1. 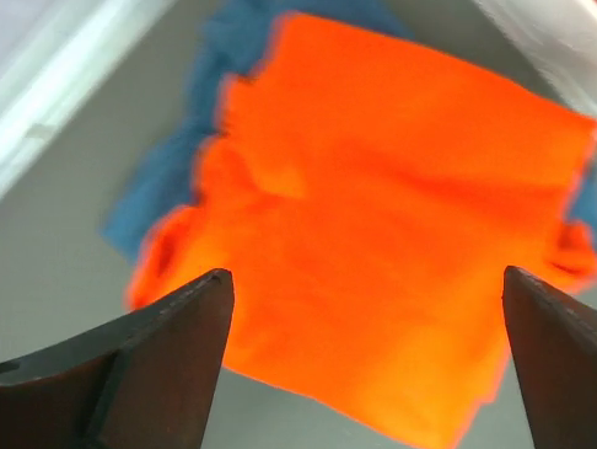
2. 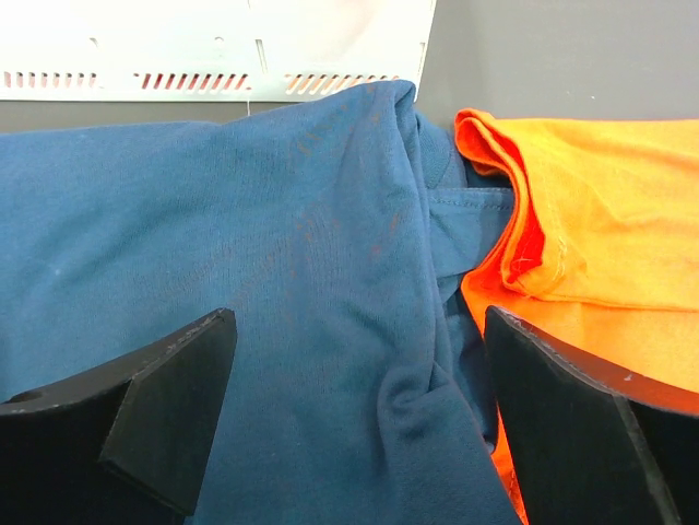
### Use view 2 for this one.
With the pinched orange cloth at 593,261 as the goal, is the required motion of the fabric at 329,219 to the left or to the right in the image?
right

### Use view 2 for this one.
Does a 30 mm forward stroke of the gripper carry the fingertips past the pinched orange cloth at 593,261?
no

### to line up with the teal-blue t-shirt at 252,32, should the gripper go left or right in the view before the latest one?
left

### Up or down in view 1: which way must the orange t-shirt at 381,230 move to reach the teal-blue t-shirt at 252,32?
up

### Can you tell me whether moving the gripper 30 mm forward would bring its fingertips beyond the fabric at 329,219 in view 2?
no

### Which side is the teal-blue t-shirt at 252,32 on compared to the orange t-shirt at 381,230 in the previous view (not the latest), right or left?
left

